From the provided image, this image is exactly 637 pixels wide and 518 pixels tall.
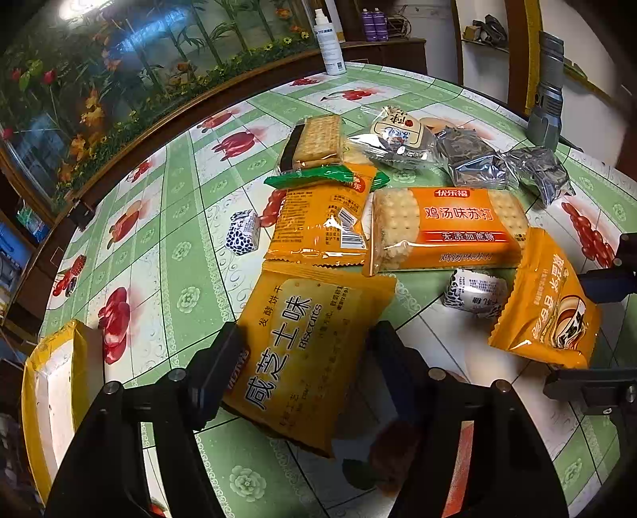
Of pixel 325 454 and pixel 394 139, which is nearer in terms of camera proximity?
pixel 325 454

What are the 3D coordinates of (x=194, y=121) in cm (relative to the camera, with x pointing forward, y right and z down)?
(92.9, -52.4, -65.7)

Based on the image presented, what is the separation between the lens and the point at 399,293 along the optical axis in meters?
0.132

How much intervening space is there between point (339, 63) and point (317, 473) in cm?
64.0

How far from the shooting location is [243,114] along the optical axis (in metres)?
0.399

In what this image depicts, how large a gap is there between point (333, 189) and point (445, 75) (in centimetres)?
167.2

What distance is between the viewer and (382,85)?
0.337m

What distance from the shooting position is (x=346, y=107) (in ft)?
0.971

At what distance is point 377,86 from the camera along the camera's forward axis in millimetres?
338

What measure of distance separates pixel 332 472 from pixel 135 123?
1.359 m

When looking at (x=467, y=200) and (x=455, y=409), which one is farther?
(x=467, y=200)

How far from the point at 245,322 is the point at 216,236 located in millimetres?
105

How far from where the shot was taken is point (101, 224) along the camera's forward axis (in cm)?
33.6

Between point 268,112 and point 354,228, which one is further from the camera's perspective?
point 268,112

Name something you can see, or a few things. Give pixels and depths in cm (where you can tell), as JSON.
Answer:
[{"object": "orange packet", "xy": [322, 222], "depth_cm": 14.9}, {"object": "yellow biscuit pack", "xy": [303, 346], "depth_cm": 11.1}, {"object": "orange cracker pack", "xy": [446, 226], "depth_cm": 12.2}, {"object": "white spray bottle", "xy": [330, 40]}, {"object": "yellow-rimmed tray", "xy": [51, 395]}]

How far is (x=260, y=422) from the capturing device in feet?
0.309

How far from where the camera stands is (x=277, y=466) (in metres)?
0.093

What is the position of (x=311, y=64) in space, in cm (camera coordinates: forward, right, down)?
(97.4, 2.5, -102.4)
